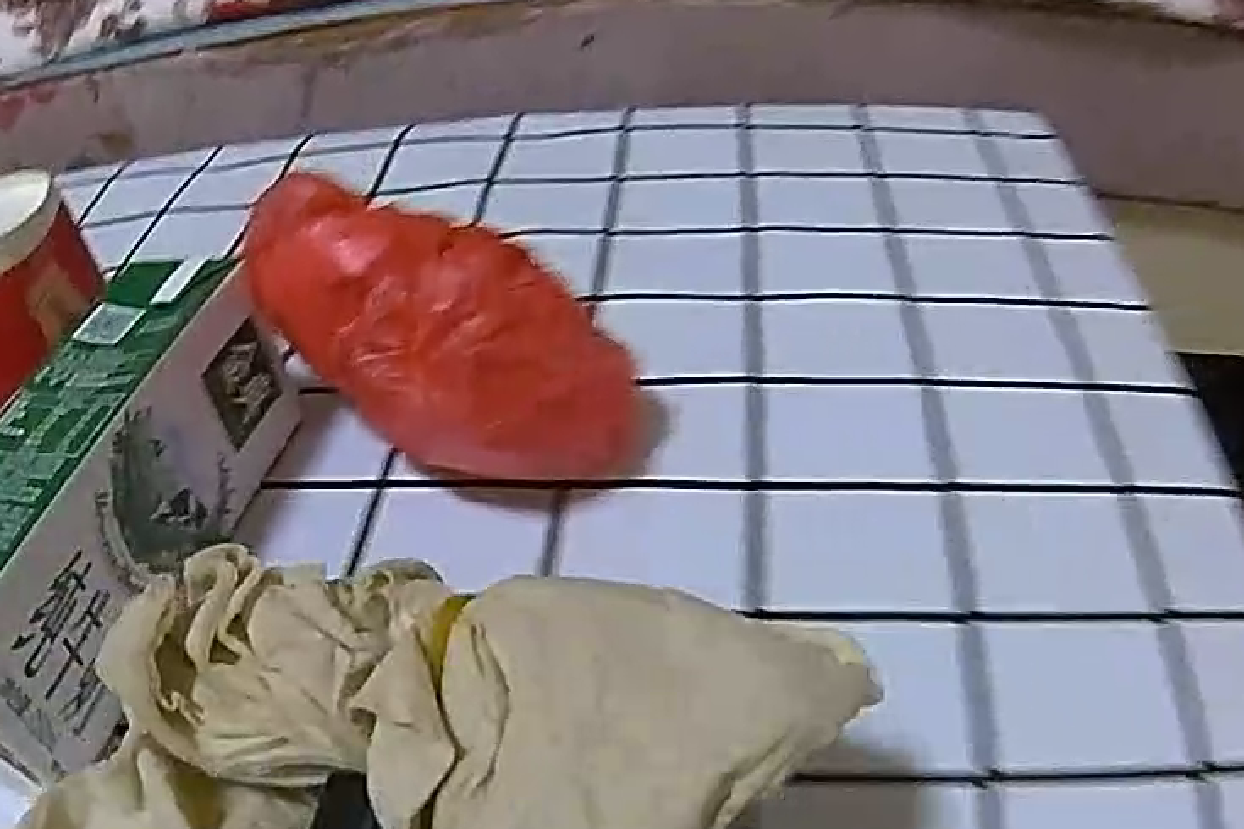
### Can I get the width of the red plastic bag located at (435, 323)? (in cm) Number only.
5.2

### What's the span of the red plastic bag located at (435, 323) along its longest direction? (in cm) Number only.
10.5

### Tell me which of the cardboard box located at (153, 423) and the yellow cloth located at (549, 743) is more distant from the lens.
cardboard box

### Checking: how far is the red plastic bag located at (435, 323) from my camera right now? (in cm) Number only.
22.0

